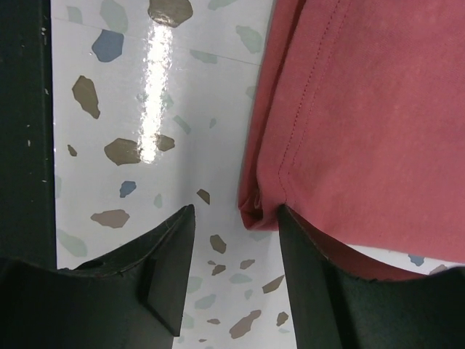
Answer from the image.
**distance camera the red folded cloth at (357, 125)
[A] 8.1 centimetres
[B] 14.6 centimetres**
B

